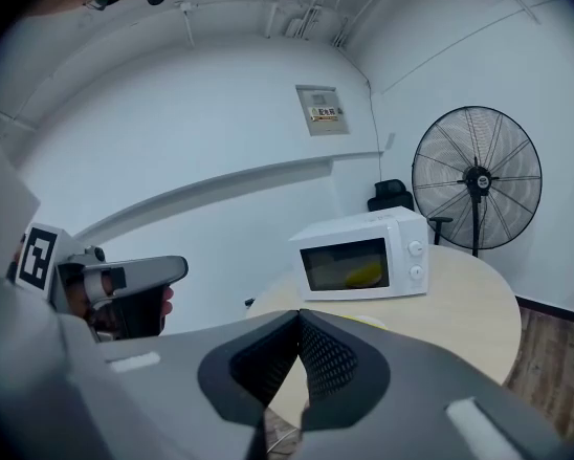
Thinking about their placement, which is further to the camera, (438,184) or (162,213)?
(162,213)

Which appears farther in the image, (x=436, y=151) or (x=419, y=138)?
(x=419, y=138)

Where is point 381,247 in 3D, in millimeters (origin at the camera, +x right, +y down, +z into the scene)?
(272, 50, 406)

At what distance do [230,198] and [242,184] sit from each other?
0.150 m

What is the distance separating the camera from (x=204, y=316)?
4.210ft

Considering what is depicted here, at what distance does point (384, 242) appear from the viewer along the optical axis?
398 mm

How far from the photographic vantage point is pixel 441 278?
39.9 cm

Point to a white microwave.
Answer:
[363, 254]

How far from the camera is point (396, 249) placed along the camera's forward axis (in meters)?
0.373

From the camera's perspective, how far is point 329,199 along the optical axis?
1.477m

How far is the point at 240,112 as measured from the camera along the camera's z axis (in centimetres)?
110.9

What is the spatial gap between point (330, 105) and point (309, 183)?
0.848 m

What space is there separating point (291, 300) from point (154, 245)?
1301 millimetres

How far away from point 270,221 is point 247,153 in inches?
23.04

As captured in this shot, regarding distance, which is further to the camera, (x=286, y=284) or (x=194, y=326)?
(x=194, y=326)

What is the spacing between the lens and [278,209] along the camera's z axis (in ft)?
4.533

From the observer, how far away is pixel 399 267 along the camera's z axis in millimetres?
378

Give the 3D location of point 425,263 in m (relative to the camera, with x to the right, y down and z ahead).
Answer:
(0.393, 0.094, 0.348)
